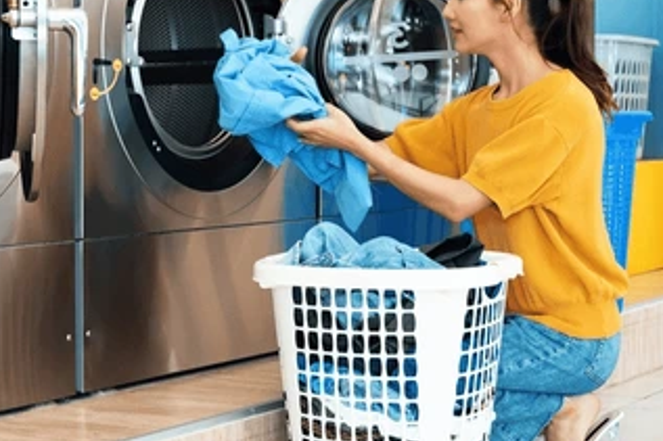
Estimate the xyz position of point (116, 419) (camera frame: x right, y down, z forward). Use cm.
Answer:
(-37, 34, 245)

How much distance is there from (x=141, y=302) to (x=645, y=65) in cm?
268

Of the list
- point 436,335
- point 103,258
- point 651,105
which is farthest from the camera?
point 651,105

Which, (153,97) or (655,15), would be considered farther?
(655,15)

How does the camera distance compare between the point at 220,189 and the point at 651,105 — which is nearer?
the point at 220,189

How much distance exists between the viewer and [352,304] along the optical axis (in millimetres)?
2307

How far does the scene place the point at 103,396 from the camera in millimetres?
2676

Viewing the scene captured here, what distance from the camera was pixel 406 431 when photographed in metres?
2.31

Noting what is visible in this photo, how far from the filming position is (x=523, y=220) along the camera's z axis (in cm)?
262

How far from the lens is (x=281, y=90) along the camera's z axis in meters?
2.44

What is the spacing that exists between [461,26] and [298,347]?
733 mm

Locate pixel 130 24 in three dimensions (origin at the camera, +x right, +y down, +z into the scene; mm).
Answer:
(-389, -381, 2709)

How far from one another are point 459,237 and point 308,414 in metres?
0.41

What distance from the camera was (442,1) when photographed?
11.5 ft

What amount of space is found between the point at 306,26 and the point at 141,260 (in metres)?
0.70

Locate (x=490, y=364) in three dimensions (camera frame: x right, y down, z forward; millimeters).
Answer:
(280, 254, 2462)

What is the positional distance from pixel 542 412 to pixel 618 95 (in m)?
2.25

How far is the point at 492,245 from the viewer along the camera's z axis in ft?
8.88

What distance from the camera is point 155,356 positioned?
9.23 feet

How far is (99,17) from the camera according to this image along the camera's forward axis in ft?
8.69

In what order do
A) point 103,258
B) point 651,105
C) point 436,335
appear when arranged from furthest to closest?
point 651,105, point 103,258, point 436,335

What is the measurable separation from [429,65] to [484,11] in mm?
917

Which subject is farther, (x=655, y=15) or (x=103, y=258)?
(x=655, y=15)
